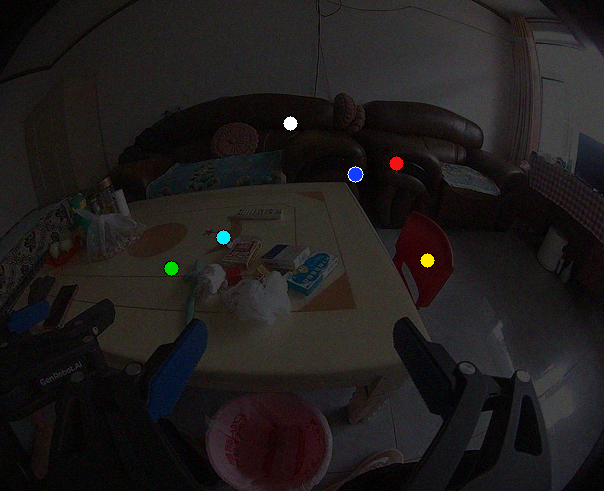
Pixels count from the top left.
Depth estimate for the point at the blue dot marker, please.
~127.7 centimeters
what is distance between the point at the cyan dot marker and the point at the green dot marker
~17.1 centimeters
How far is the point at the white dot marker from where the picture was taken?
~164.0 centimeters
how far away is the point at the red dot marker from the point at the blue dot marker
~28.4 centimeters
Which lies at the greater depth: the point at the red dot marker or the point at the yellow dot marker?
the point at the red dot marker
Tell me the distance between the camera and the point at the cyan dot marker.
~61.0 centimeters
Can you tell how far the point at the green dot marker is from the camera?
~50.0 centimeters
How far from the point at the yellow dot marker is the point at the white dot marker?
~156.5 centimeters
